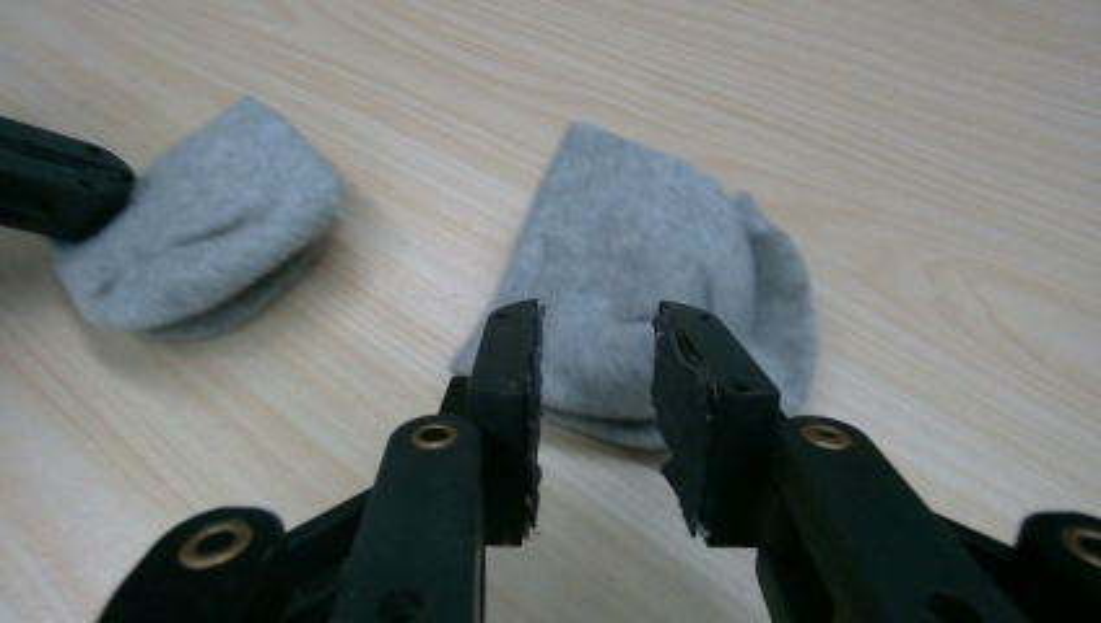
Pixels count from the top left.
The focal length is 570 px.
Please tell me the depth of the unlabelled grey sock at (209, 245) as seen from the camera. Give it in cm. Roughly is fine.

Approx. 16 cm.

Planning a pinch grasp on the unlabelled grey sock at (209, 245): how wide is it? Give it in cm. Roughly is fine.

Approx. 8 cm.

